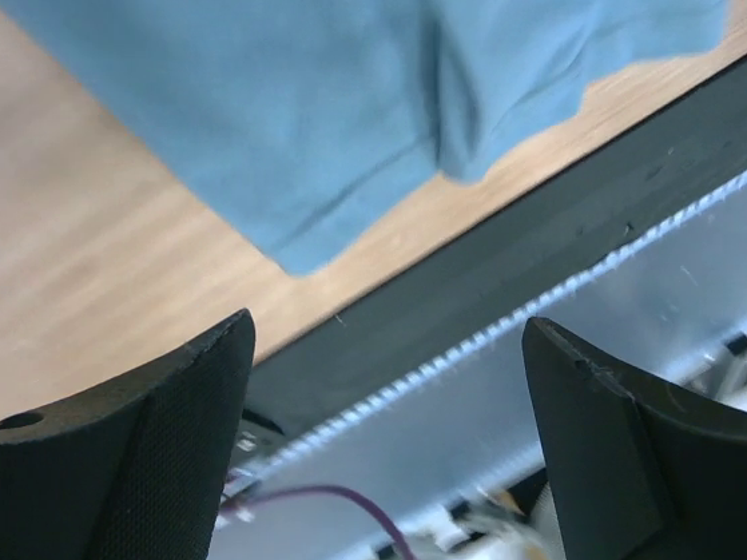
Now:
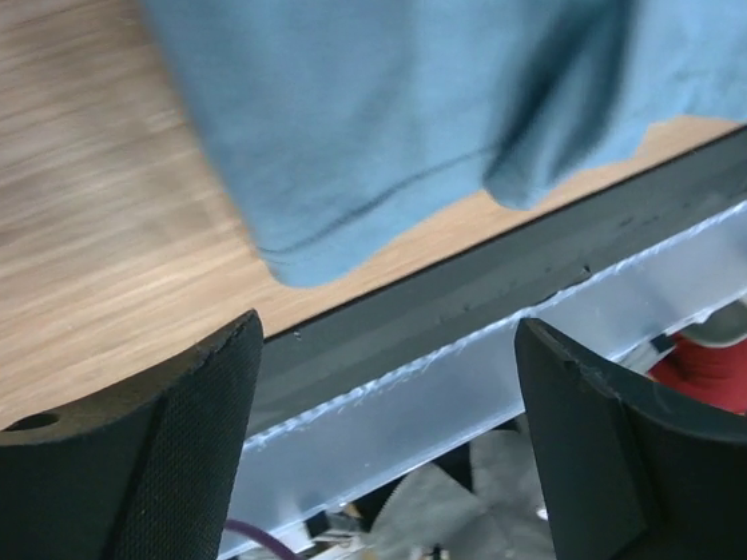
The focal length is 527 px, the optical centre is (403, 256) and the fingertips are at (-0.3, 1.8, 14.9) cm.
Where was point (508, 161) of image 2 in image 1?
[441, 144]
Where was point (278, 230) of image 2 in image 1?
[260, 235]
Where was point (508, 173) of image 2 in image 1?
[444, 154]
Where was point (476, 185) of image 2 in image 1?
[432, 168]
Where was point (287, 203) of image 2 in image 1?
[261, 213]
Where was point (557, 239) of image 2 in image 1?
[577, 202]
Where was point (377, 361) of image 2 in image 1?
[434, 339]
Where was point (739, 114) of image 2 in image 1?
[700, 46]
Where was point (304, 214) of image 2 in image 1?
[279, 219]
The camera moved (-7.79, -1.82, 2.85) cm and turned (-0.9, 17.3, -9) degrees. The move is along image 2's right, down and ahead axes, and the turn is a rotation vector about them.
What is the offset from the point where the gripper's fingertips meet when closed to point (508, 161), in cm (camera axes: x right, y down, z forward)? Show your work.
Match in image 1: (441, 144)
Lens distortion: small
With the camera's turn undone = (441, 144) rotated by (0.9, -17.3, 9) degrees = (299, 128)
Disparity in x = 299 − 508 = -209 px
Pixels from centre = 299 − 403 = -104 px
Depth = (focal length × move right − pixels from centre × move ahead) ÷ disparity = (527 × (-7.79) − (-104) × 2.85) ÷ (-209) = (-4105.33 − (-296.4)) ÷ (-209) = -3808.93 ÷ (-209) = 18.2 cm
Right of the camera = (x − centre x) × depth ÷ focal length = (508 − 403) × 18.2 ÷ 527 = 3.6 cm
Down from the camera = (y − centre y) × depth ÷ focal length = (161 − 256) × 18.2 ÷ 527 = -3.3 cm
From the fingertips = (right, down, depth) − fingertips = (3.6, -3.3, 18.2) − (-0.3, 1.8, 14.9) = (3.9, -5.1, 3.3) cm
Would closing now pinch that exact spot? no
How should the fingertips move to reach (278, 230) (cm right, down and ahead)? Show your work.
Match in image 1: (260, 235)
Lens distortion: small
With the camera's turn undone = (260, 235) rotated by (0.9, -17.3, 9) degrees = (75, 184)
Disparity in x = 75 − 278 = -203 px
Pixels from centre = 75 − 403 = -328 px
Depth = (focal length × move right − pixels from centre × move ahead) ÷ disparity = (527 × (-7.79) − (-328) × 2.85) ÷ (-203) = (-4105.33 − (-934.8)) ÷ (-203) = -3170.53 ÷ (-203) = 15.6 cm
Right of the camera = (x − centre x) × depth ÷ focal length = (278 − 403) × 15.6 ÷ 527 = -3.7 cm
Down from the camera = (y − centre y) × depth ÷ focal length = (230 − 256) × 15.6 ÷ 527 = -0.8 cm
From the fingertips = (right, down, depth) − fingertips = (-3.7, -0.8, 15.6) − (-0.3, 1.8, 14.9) = (-3.4, -2.6, 0.7) cm
Would closing now pinch that exact spot? no
